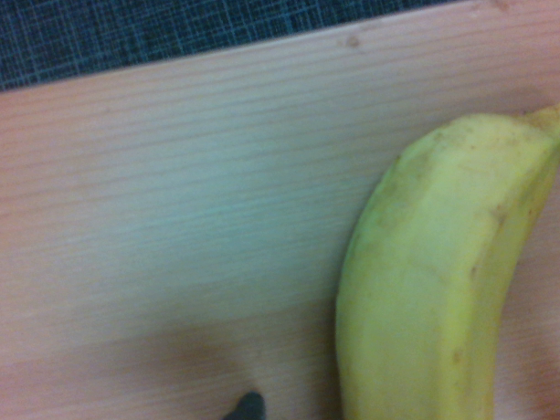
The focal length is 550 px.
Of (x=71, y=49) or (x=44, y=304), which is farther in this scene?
(x=71, y=49)

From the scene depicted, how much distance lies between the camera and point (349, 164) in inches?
5.52

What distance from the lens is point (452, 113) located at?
14.0 cm

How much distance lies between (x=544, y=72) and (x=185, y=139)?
3.60 inches

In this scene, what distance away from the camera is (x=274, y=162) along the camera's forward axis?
14.0 centimetres

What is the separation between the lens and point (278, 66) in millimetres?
139

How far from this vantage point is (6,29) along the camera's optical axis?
0.564 metres

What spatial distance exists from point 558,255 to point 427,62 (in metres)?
0.059

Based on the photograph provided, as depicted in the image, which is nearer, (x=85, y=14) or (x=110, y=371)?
(x=110, y=371)

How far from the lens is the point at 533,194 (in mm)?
114

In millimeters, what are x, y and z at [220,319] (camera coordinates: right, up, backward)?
(-15, -28, -141)

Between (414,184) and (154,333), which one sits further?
(154,333)

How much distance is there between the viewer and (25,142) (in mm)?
139

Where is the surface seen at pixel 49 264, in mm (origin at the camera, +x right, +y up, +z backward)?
(-58, -14, -140)

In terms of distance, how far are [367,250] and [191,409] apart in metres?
0.064

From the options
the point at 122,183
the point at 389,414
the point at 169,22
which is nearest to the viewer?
the point at 389,414

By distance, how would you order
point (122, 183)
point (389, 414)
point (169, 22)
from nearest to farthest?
point (389, 414) < point (122, 183) < point (169, 22)

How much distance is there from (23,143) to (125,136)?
2.5 cm

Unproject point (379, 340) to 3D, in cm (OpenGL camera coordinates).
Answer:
(1.9, -2.5, -10.9)

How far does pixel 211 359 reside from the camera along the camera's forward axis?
0.465ft

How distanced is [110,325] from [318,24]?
1.575 feet

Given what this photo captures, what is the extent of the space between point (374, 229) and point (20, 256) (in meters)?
0.088

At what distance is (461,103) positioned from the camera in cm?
14.0
